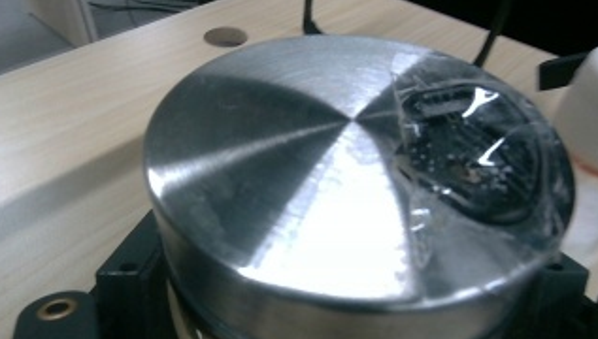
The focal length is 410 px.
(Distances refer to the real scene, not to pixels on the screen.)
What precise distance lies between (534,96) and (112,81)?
410mm

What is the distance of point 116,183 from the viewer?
284 mm

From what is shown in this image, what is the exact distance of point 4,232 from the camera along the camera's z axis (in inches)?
9.64

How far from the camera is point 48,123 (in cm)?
32.4

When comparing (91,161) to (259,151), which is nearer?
(259,151)

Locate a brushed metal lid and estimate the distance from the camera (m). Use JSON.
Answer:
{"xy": [338, 183], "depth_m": 0.062}

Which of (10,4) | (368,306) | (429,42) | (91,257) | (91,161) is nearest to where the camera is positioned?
(368,306)

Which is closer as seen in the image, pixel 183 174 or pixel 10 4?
pixel 183 174

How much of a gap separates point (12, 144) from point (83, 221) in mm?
106

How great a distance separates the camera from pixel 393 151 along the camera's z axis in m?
0.067

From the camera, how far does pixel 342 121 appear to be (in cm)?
7.1

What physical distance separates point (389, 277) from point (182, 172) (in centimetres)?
3.5

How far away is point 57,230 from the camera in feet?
0.821

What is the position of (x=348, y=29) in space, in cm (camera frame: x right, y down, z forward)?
(5.7, -16.6, 49.7)

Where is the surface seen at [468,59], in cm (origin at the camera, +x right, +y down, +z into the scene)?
(18.8, -12.2, 46.7)

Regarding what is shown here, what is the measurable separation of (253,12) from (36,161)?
31.5 cm

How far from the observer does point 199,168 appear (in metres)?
0.064

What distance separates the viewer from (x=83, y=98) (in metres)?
0.351
